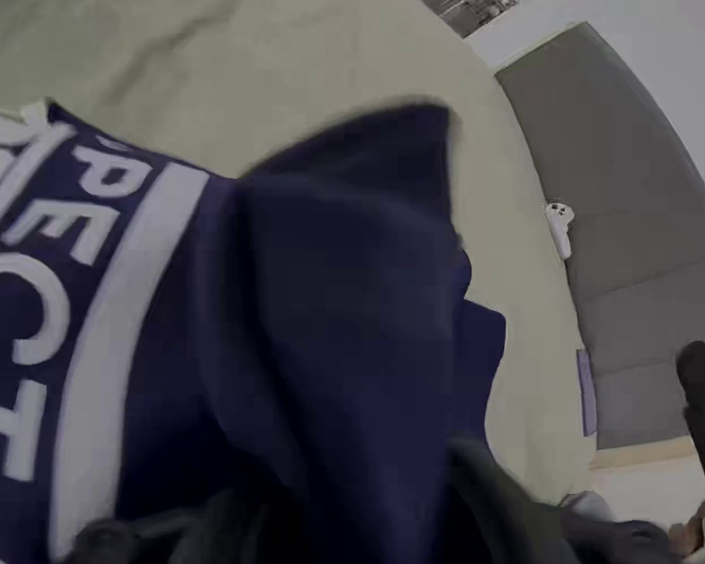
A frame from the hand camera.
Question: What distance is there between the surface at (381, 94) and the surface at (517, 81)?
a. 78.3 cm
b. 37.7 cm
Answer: a. 78.3 cm

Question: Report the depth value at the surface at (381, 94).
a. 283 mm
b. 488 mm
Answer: a. 283 mm

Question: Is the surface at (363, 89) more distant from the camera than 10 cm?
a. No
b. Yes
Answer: b. Yes

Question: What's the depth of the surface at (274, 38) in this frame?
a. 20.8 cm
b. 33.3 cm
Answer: a. 20.8 cm

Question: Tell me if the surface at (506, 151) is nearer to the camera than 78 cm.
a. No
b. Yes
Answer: b. Yes

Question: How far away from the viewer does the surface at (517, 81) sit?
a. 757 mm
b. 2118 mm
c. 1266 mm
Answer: a. 757 mm

